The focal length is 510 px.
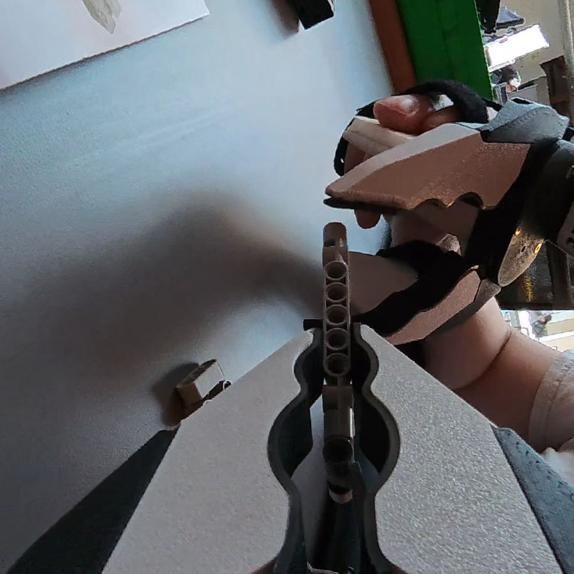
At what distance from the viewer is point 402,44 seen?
0.804 m

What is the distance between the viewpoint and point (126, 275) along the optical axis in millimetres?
179

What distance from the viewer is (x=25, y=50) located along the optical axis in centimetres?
16.0

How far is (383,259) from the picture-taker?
0.250 meters

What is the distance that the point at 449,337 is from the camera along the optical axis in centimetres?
41.7

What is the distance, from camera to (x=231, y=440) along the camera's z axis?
0.091 m

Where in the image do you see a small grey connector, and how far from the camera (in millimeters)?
[197, 386], 180 millimeters

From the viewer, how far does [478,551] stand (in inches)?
2.51

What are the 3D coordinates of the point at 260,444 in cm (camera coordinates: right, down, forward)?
(-0.4, 3.0, 8.9)

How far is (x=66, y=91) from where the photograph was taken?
0.181 m
